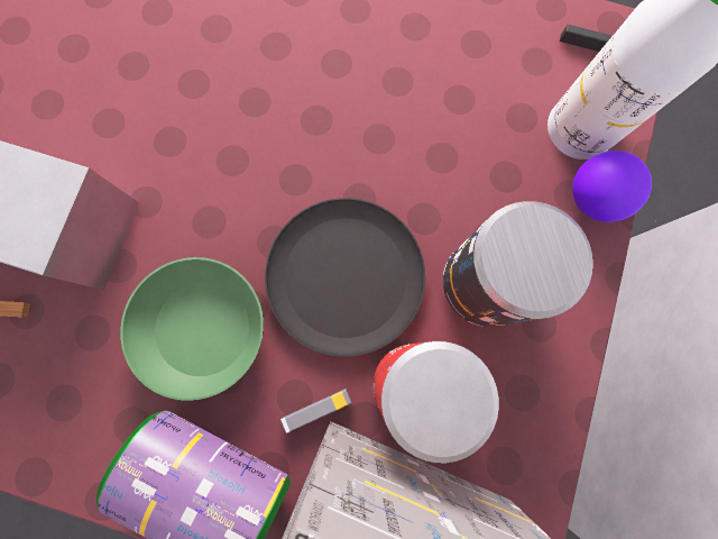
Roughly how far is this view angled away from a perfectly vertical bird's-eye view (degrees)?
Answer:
10°.
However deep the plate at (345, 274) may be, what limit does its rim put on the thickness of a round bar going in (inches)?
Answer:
5.1 inches.
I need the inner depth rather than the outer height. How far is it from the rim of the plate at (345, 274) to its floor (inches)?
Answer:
0.4 inches.
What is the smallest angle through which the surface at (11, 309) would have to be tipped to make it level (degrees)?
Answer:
1°.
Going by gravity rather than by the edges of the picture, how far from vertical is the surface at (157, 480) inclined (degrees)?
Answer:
76°.
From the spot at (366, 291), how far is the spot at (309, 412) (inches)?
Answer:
4.2 inches.
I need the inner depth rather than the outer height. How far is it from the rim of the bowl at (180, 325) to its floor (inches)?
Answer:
0.9 inches.
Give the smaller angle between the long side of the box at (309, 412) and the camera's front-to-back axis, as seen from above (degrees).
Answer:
62°.
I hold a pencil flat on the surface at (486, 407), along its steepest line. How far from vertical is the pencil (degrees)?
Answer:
90°.
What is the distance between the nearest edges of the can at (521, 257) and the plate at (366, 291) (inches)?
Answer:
0.6 inches.
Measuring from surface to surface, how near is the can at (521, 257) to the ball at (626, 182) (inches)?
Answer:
2.3 inches.
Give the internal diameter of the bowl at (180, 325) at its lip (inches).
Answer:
4.1 inches.
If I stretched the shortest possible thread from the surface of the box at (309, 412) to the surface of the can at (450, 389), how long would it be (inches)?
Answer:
0.7 inches.
